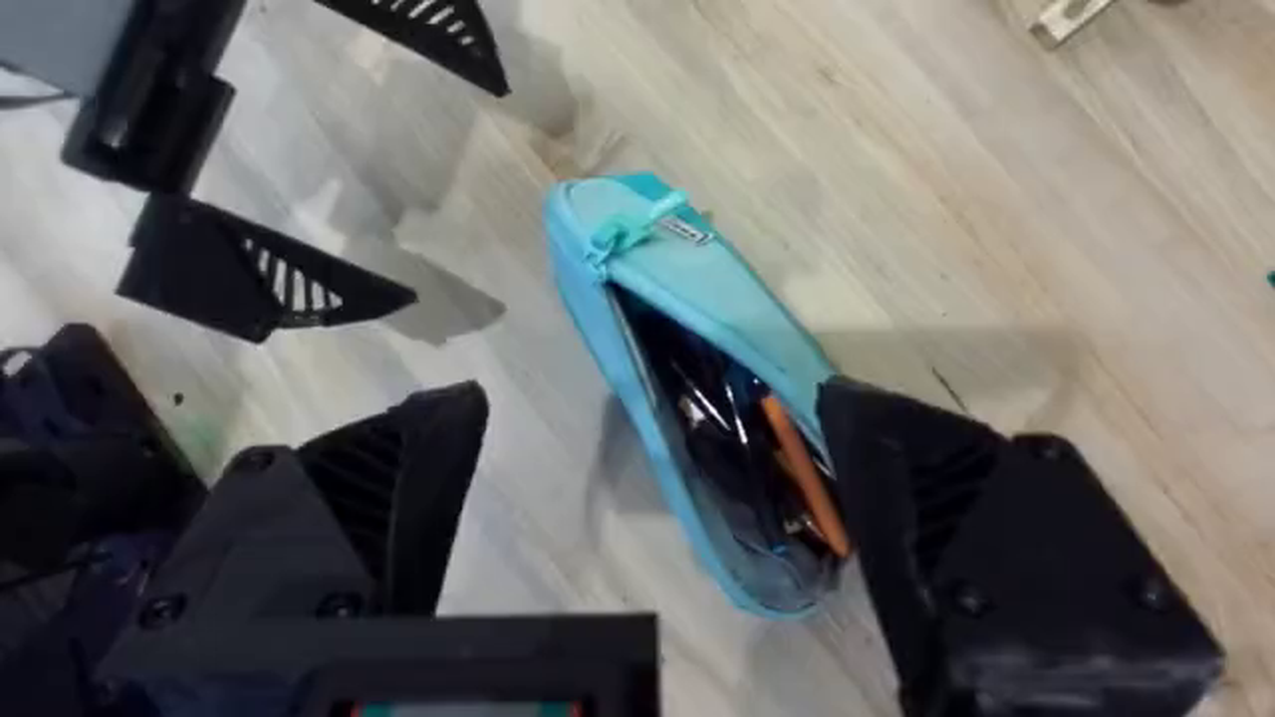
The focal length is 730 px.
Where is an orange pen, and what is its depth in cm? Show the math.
Position in the image: (799, 478)
Edges: (763, 399), (845, 556)
Apparent span = sqrt((845 - 763)^2 + (556 - 399)^2) = 177 px
True span: about 8.2 cm
Distance from the camera = focal length * true span / apparent span = 730 * 8.2 / 177 = 33.8 cm
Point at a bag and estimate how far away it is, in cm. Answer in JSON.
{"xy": [678, 299], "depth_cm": 29.8}
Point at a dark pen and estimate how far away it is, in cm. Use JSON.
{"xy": [710, 407], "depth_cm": 35.3}
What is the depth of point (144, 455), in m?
0.43
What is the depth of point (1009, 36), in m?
0.37
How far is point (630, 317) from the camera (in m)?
0.32
